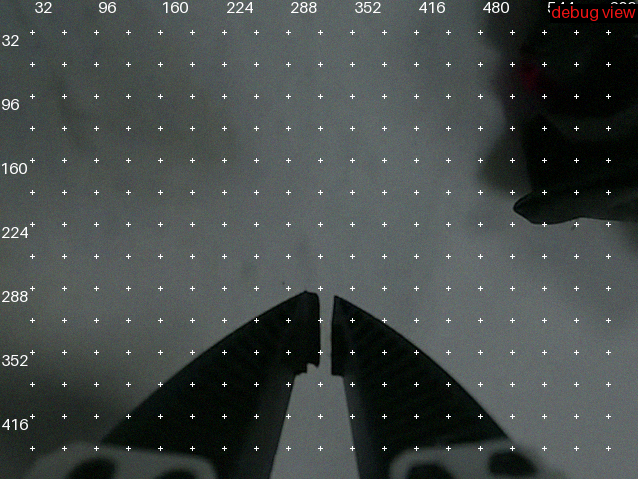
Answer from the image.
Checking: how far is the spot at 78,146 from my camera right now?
178 mm.
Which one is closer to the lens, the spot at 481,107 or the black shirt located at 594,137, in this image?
The black shirt located at 594,137.
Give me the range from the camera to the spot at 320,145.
180 mm.
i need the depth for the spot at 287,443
204 mm.
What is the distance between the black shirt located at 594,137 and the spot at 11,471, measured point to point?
240 mm.
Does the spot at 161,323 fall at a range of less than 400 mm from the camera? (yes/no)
Yes.
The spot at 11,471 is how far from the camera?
201 mm.
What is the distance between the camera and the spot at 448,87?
177 mm.
